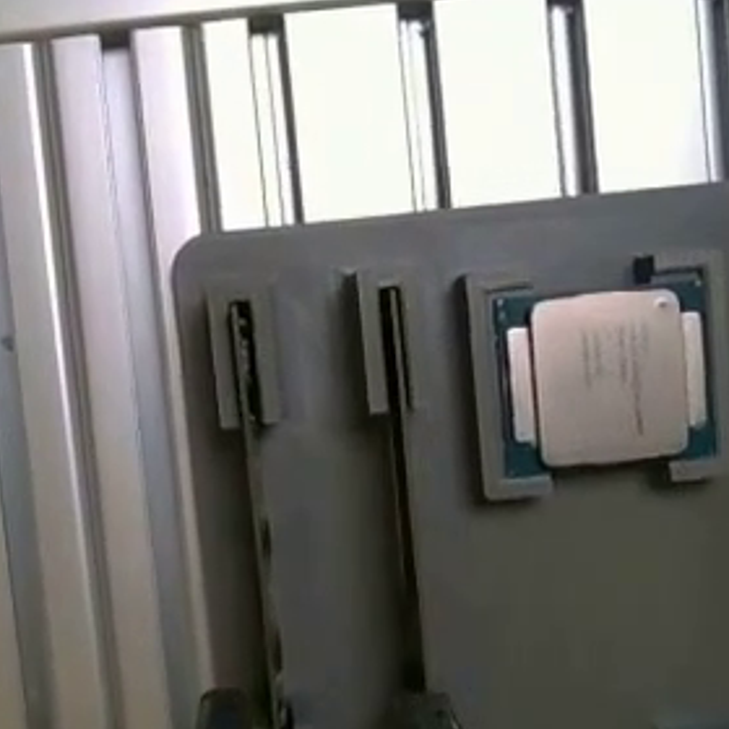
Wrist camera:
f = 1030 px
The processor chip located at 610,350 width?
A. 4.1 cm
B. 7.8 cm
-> A
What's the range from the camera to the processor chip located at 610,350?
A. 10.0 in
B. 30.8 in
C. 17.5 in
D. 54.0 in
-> A
